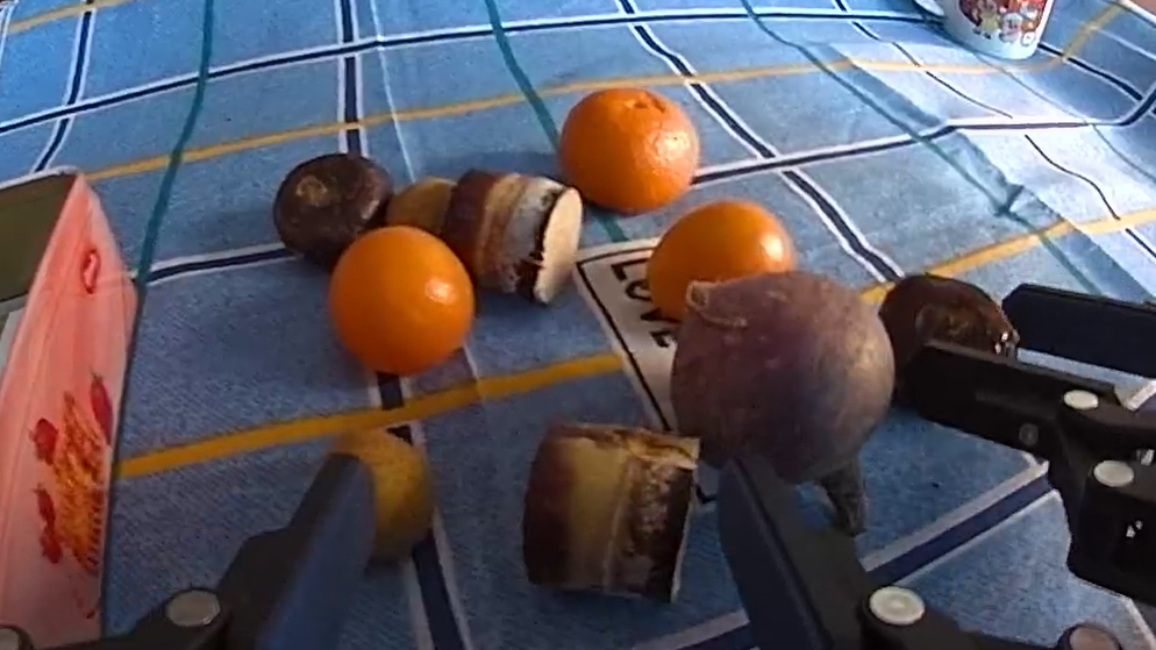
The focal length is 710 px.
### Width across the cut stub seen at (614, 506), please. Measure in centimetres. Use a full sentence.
The breadth of the cut stub seen at (614, 506) is about 2.9 centimetres.

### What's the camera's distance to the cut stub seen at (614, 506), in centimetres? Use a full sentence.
The cut stub seen at (614, 506) appears at a camera distance of 11.8 centimetres.

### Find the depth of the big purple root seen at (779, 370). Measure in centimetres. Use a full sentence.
From where the picture was taken, the big purple root seen at (779, 370) is about 12.5 centimetres away.

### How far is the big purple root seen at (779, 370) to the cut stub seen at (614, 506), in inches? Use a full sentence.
The estimated distance from the cut stub seen at (614, 506) to the big purple root seen at (779, 370) is 1.5 inches.

